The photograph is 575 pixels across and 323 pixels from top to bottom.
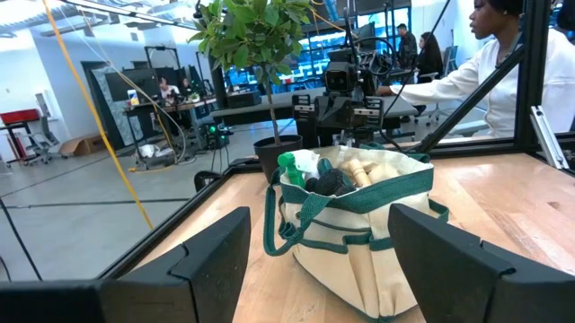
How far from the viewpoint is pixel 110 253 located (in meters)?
2.169

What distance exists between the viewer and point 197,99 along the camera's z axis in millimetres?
4779

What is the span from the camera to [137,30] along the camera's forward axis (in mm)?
4940

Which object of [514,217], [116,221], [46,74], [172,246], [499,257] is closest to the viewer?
[499,257]

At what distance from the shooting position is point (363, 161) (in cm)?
38.0

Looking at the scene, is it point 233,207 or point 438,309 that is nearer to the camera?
point 438,309

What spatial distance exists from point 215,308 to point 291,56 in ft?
2.000

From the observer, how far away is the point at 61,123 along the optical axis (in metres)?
5.419

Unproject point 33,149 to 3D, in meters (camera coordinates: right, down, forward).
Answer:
(-4.757, -0.279, 5.342)

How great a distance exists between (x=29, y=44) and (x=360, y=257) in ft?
22.906

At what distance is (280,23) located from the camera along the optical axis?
0.535 meters

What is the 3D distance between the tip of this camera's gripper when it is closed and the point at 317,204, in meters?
0.137

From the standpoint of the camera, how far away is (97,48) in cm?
479.3

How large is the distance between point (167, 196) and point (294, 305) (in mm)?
3208

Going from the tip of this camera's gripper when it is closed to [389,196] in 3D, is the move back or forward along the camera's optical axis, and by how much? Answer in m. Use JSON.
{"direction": "forward", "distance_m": 0.133}

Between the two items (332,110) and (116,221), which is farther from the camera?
(116,221)

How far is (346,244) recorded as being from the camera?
25.5 centimetres

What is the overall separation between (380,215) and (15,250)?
331.1 centimetres

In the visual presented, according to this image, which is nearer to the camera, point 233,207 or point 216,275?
point 216,275

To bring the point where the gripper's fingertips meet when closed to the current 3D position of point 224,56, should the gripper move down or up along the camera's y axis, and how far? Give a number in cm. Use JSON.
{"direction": "up", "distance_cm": 23.2}

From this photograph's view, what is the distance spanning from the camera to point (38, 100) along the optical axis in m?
5.210

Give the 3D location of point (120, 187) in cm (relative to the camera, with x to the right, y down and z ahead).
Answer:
(-217.4, 30.4, 371.7)

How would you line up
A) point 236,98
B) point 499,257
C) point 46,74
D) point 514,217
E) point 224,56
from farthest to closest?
1. point 46,74
2. point 236,98
3. point 224,56
4. point 514,217
5. point 499,257

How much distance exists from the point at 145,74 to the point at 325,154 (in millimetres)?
4772

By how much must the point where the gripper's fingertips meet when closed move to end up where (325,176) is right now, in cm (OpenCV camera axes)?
(2.7, -0.7, 19.3)

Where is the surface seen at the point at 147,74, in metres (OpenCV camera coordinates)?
(-2.170, -1.368, 4.414)
